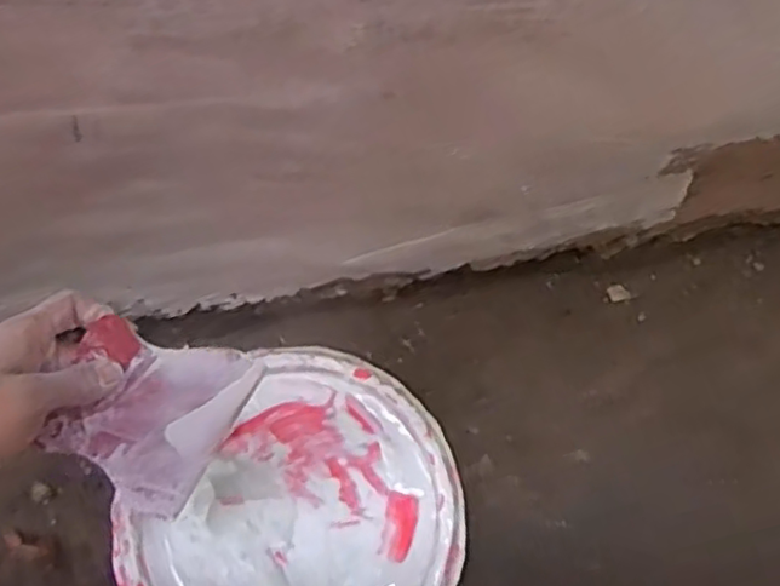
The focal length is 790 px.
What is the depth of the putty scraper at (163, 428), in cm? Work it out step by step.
Endpoints: (232, 349), (140, 512)
Actual size ≈ 12.4 cm
Size in pixels = √((232 − 140)² + (512 − 349)²) = 187 px
Distance = focal length × actual size ÷ size in pixels = 790 × 12.4 ÷ 187 = 52.4 cm
